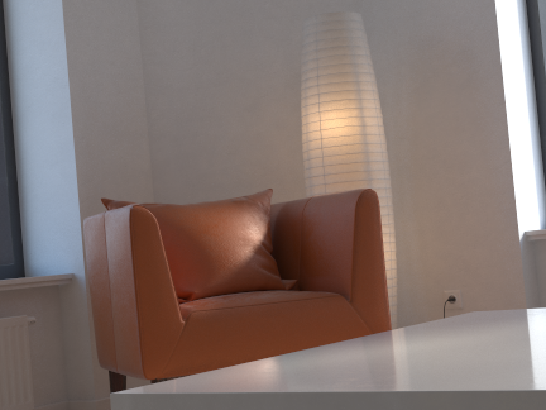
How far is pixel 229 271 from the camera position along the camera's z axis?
3.82 metres

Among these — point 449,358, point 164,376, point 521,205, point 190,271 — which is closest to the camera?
point 449,358

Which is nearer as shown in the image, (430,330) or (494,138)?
(430,330)

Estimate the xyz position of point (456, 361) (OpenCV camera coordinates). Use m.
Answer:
(0.24, 0.20, 1.43)

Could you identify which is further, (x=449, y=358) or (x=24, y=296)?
(x=24, y=296)

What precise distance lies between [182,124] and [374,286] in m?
1.48

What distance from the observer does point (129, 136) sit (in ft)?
15.5

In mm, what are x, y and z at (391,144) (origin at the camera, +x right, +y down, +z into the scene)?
(523, -266, 4949)

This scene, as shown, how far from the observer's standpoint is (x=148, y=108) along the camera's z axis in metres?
4.84

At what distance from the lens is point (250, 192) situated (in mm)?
4897

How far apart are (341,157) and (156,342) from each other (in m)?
1.34

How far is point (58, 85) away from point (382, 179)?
1352 mm

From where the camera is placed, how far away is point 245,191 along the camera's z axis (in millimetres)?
4893

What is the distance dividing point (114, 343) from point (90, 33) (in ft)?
4.71

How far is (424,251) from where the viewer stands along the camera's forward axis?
4866 mm

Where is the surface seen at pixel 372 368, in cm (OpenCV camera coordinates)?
(13, 21, 143)

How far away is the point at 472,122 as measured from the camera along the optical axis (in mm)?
4722

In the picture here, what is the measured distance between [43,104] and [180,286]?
1197mm

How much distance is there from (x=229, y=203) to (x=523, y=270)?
1.34m

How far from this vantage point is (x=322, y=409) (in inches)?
49.2

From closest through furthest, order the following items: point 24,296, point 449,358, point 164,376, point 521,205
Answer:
point 449,358, point 164,376, point 24,296, point 521,205

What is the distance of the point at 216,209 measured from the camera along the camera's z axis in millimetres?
4007

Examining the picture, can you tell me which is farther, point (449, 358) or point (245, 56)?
point (245, 56)
